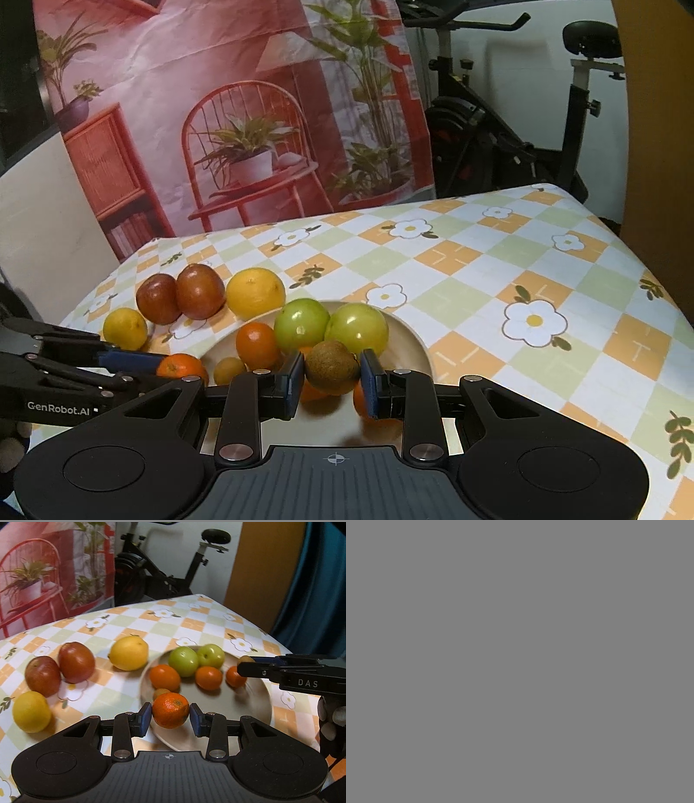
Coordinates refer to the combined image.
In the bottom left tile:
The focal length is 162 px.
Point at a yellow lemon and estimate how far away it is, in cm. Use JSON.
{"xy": [129, 656], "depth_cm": 23.3}
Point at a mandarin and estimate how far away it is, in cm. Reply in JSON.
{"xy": [170, 710], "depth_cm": 14.5}
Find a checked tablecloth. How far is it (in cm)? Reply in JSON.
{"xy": [194, 625], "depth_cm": 39.5}
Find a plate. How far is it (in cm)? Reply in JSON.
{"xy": [255, 708], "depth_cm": 22.1}
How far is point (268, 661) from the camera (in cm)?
19.3
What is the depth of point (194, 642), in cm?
34.2
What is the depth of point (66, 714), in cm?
19.3
